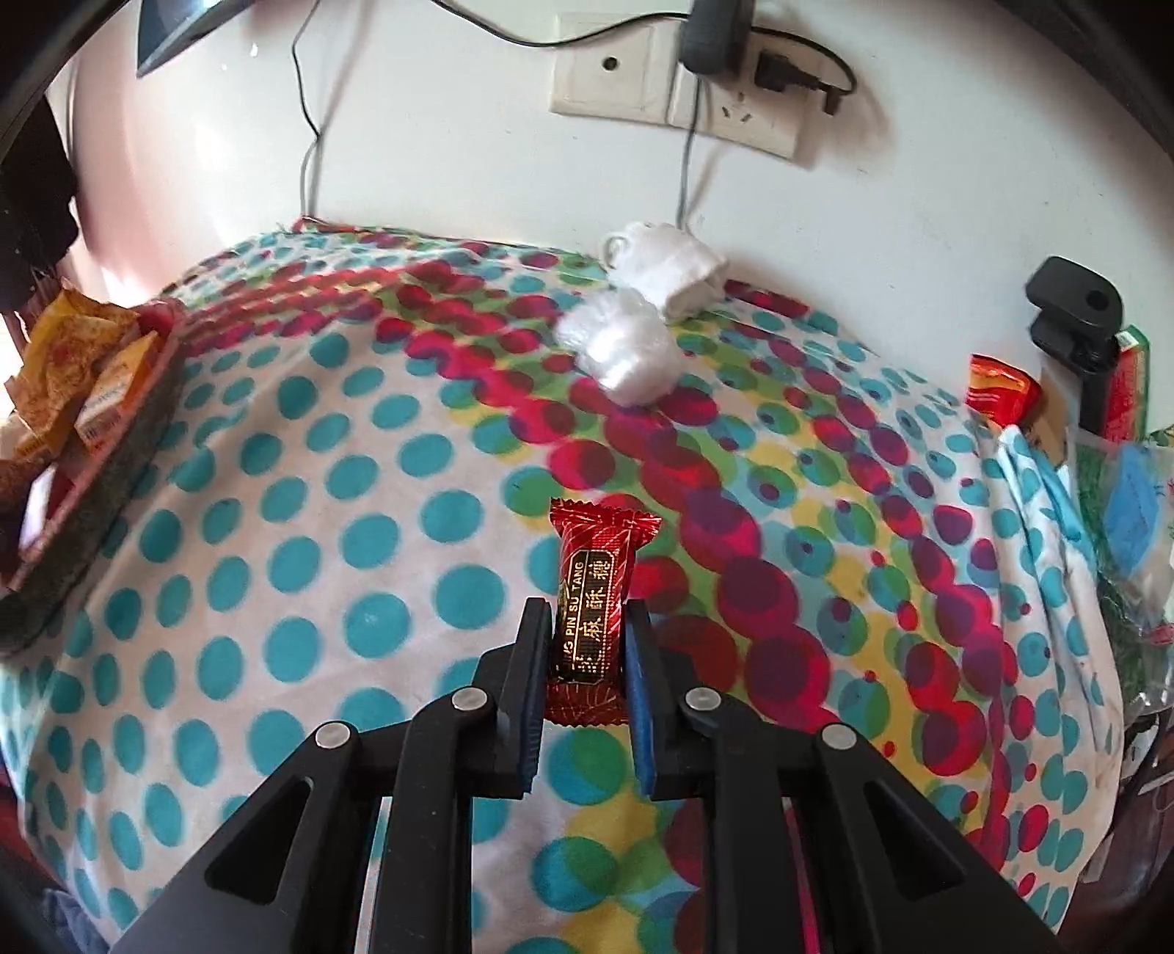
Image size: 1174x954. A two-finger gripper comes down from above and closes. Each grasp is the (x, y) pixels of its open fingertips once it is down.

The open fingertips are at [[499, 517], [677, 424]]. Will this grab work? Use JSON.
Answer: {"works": false, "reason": "misses"}

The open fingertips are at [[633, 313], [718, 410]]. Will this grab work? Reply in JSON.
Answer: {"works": false, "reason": "slips"}

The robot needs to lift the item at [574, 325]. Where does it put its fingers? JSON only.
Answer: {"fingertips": [[536, 383], [701, 363]]}

